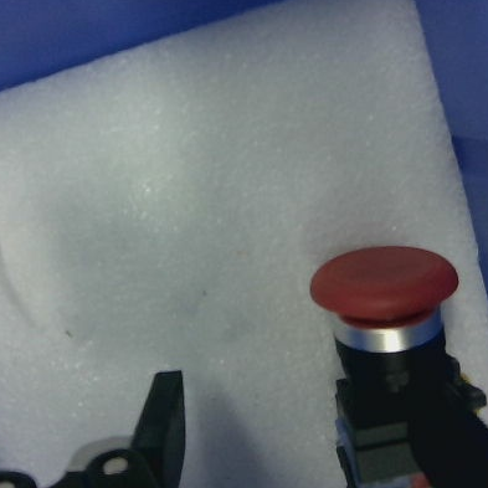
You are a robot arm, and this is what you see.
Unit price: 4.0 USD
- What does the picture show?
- A push-button switch with a red mushroom-shaped cap and black body rests on a white foam-like sheet against a blue background, with black gripper parts at the lower left.
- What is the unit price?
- 4.0 USD
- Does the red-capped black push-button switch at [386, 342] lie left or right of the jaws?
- Right.
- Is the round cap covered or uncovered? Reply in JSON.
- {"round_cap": "uncovered"}
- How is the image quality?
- Slightly soft and grainy, with dim lighting
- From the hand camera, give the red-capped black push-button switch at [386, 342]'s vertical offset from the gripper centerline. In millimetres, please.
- 22 millimetres up.
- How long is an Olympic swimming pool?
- 50 metres
